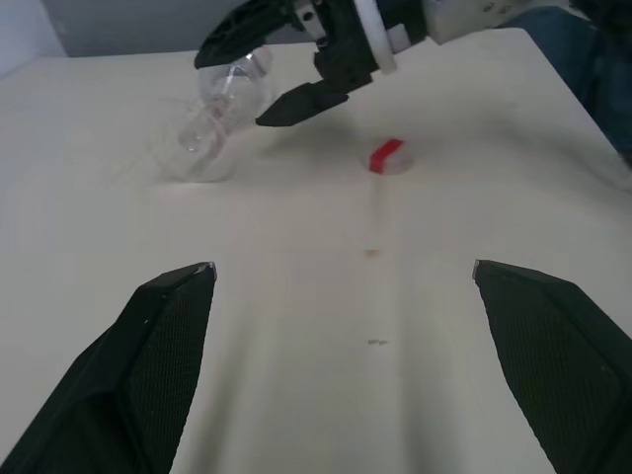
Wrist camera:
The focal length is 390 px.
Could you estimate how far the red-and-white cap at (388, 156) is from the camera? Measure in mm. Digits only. 301
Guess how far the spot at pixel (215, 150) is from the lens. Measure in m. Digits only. 0.336
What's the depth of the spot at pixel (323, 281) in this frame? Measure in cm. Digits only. 21.8
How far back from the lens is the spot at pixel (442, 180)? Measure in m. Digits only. 0.277
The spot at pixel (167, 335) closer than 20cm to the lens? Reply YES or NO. YES.
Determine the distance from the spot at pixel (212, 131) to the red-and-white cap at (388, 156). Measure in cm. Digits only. 16.1
